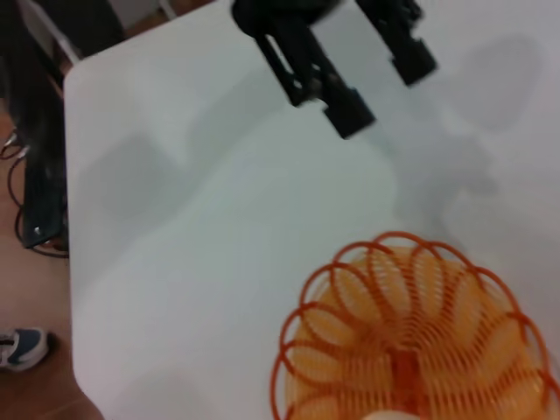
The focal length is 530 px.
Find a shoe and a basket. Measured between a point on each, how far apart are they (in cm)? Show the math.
Shoe: pixel (22, 346), depth ≈ 123.8 cm
Basket: pixel (411, 341), depth ≈ 30.7 cm
Gap in the image plane ≈ 72.1 cm
Depth gap = 123.8 − 30.7 = 93.1 cm
Total distance = √(gap in the image plane² + depth gap²) = √(72.1² + 93.1²) = 117.8 cm
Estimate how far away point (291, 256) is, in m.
0.394
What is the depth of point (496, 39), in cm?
47.2
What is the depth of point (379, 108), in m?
0.460
